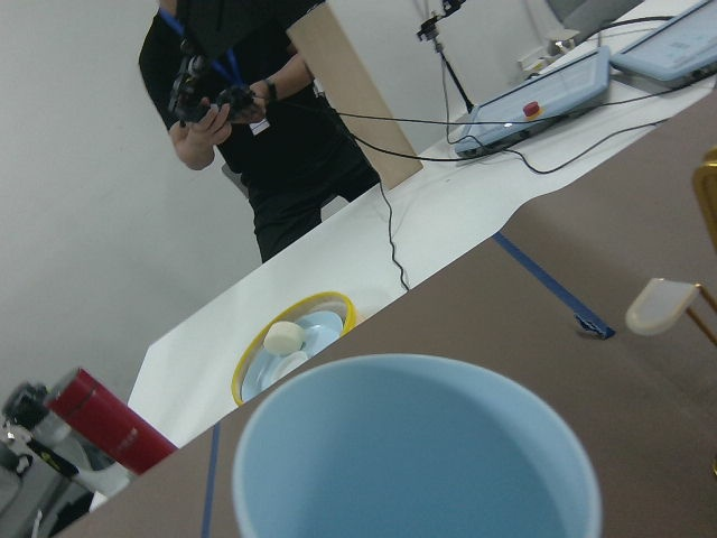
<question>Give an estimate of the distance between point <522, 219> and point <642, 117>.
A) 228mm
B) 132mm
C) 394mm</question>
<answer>C)</answer>
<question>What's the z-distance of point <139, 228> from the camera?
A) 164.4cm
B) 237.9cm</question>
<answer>B)</answer>
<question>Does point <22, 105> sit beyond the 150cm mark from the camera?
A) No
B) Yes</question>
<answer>B)</answer>
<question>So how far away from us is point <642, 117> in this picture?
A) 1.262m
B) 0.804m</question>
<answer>B)</answer>
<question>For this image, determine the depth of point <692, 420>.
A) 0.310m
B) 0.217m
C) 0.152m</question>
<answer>A)</answer>
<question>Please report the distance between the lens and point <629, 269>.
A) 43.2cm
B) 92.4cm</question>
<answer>A)</answer>
